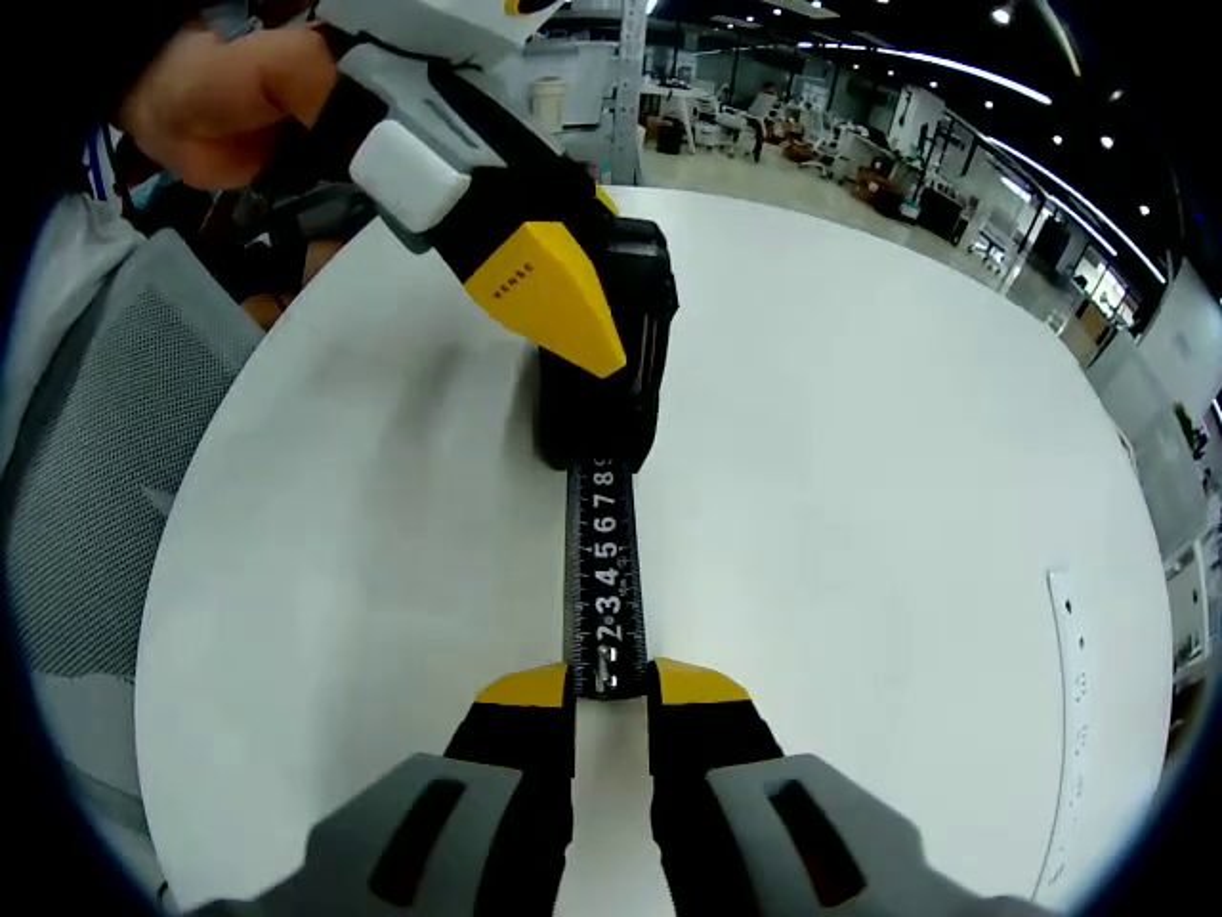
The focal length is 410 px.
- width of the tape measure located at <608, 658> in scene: 0.023 m
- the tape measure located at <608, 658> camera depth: 0.114 m
